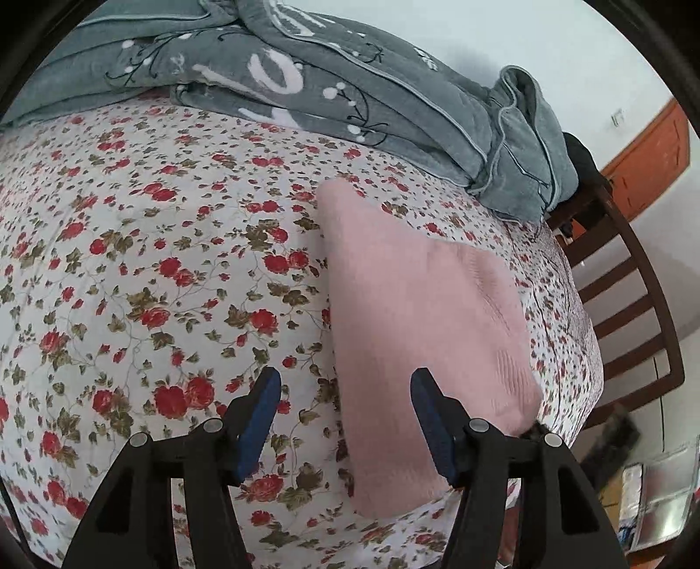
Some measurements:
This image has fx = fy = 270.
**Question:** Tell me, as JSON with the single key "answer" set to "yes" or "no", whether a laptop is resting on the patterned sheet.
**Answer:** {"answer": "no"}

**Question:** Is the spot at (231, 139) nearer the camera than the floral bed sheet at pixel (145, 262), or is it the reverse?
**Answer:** the floral bed sheet at pixel (145, 262)

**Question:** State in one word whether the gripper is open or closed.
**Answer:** Open

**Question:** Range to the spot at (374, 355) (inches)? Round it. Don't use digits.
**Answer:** seven inches

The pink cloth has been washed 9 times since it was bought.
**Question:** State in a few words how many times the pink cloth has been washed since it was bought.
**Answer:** 9 times

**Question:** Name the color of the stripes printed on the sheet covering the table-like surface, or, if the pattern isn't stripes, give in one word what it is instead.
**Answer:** Flowers

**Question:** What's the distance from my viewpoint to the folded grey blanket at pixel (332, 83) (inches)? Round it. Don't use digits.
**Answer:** twelve inches

